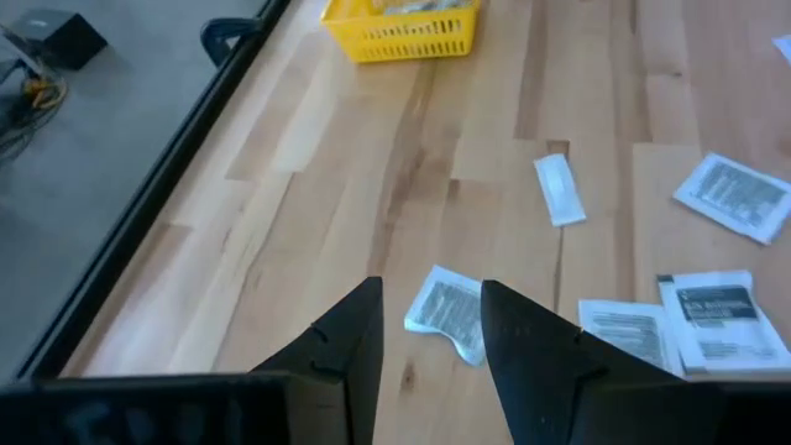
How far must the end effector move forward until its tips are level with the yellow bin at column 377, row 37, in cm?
~32.8cm
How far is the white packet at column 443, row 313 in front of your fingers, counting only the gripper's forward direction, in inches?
~5.2in
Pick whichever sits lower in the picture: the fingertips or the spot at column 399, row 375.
the spot at column 399, row 375
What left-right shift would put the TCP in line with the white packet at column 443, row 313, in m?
0.018m right
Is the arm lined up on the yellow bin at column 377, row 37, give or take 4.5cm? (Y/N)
N
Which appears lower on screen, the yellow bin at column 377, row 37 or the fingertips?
the fingertips
